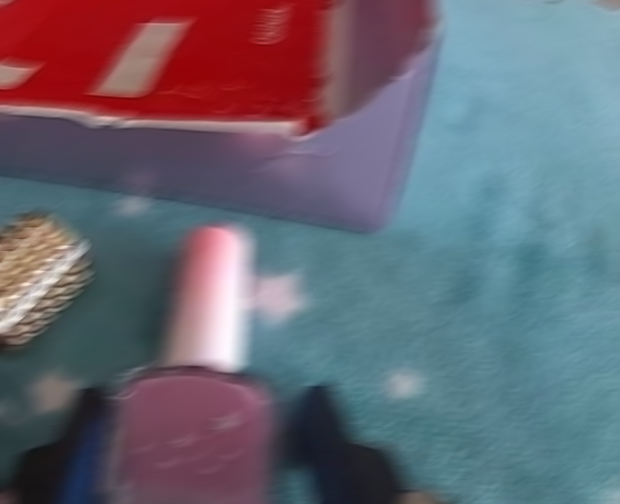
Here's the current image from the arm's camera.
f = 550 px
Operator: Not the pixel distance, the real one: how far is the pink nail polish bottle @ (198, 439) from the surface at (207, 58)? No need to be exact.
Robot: approx. 16 cm
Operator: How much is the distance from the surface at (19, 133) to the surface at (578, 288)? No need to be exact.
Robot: approx. 17 cm
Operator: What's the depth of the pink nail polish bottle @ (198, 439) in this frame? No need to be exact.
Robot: approx. 10 cm
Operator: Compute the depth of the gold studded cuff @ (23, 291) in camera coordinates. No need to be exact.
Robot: approx. 11 cm
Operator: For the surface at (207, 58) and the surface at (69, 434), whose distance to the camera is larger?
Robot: the surface at (207, 58)
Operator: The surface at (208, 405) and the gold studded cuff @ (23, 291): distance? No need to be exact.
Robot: approx. 5 cm
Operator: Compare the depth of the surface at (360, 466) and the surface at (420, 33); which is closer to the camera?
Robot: the surface at (360, 466)
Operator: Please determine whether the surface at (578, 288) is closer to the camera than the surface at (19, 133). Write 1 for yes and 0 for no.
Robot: 0
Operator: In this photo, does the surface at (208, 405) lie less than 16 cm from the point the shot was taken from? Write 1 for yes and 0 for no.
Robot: 1
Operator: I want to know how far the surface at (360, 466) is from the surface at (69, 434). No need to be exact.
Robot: approx. 5 cm
